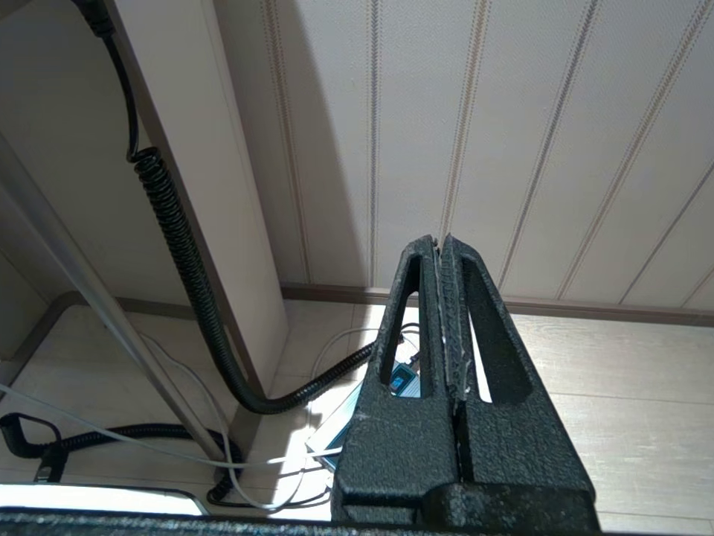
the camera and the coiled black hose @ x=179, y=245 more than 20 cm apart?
yes
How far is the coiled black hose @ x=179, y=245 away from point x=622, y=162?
53.0 cm
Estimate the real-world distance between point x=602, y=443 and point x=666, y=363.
21.0 cm
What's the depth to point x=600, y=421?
77.0 cm
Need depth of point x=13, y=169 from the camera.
32.0 cm
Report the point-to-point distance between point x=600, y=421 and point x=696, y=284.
27.5 cm
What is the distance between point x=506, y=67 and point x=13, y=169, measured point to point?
45.9 cm
